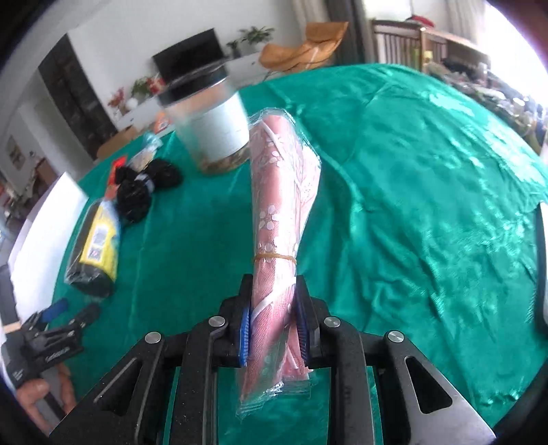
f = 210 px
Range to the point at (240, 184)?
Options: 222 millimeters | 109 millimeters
222 millimeters

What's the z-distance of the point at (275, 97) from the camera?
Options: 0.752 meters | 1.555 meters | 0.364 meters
0.364 meters

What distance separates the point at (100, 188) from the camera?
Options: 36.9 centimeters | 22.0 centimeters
36.9 centimeters

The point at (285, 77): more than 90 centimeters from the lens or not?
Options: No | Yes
No

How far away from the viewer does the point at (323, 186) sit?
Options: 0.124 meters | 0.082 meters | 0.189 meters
0.189 meters

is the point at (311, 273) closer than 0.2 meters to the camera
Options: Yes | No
Yes

